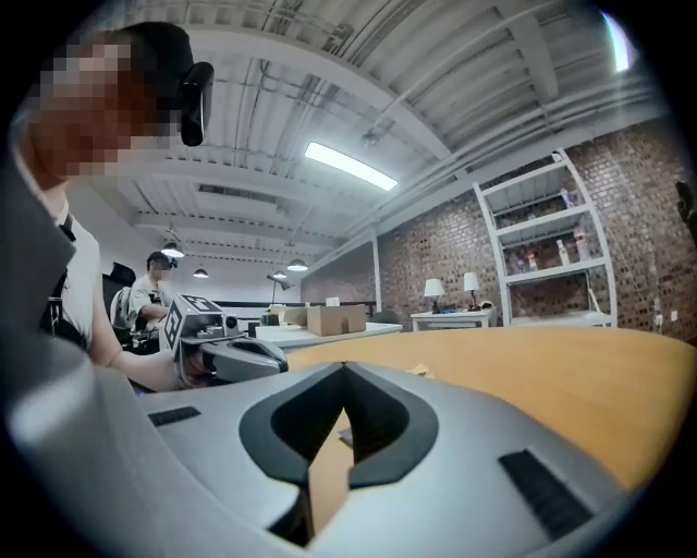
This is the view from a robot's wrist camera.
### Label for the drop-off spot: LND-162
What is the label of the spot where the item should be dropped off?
The drop-off spot is labelled LND-162.

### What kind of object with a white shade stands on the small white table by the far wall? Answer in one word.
Lamp

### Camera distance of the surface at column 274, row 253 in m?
5.38

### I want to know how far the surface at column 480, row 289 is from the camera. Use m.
1.68

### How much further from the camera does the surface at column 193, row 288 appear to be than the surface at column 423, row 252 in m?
1.84

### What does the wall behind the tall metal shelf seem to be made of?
Brick

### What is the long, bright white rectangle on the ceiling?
It is a ceiling light.

